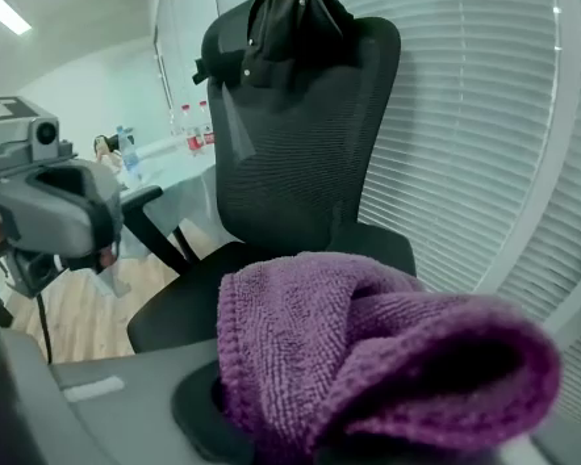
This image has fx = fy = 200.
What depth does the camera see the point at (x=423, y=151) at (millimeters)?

338 mm

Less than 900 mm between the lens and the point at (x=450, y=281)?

yes

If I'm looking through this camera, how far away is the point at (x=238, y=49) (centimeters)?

35.8 cm

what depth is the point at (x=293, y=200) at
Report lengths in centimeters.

46.0 cm

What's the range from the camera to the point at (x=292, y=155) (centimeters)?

42.2 cm

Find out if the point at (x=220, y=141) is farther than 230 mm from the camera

yes

